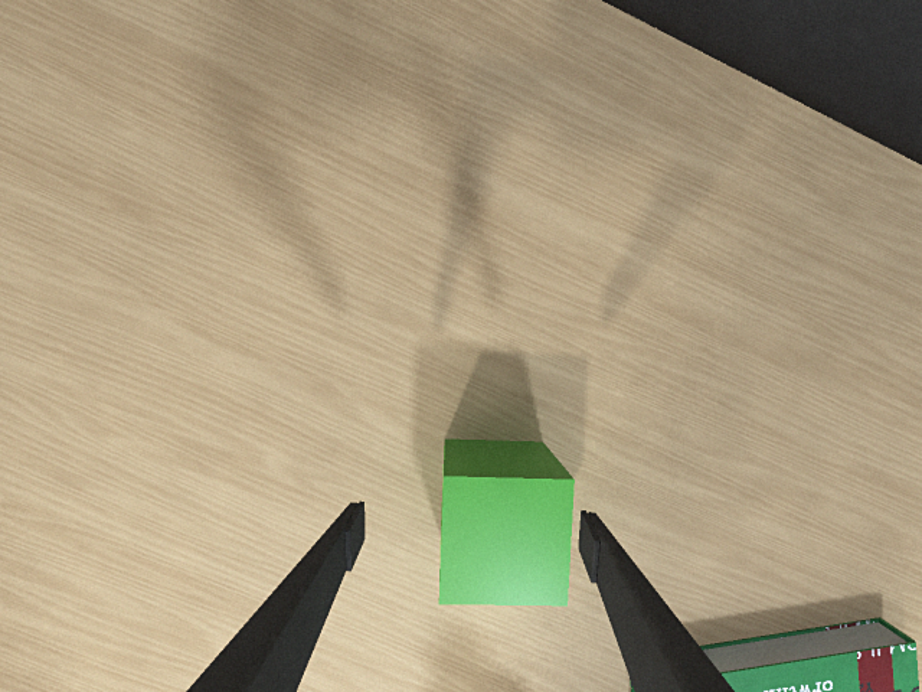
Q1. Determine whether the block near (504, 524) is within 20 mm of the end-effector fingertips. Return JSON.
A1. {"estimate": false}

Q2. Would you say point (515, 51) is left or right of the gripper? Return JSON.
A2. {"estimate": "right"}

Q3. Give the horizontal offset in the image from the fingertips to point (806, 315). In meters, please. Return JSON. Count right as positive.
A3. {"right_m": 0.187}

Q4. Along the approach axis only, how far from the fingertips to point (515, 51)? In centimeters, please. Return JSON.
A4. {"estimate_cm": 11.0}

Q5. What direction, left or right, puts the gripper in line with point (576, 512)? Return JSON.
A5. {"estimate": "right"}

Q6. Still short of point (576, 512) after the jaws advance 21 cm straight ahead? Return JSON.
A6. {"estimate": false}

